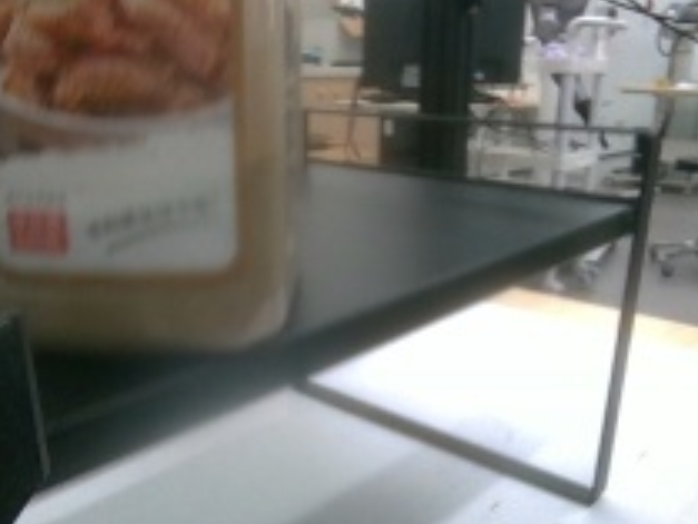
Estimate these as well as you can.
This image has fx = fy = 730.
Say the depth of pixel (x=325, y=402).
Close to 462 millimeters.
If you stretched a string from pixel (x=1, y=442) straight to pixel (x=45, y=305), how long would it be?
My estimate is 76 millimeters.
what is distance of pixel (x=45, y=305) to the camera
Close to 151 millimeters.
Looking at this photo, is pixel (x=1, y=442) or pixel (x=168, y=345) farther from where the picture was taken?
I think pixel (x=168, y=345).
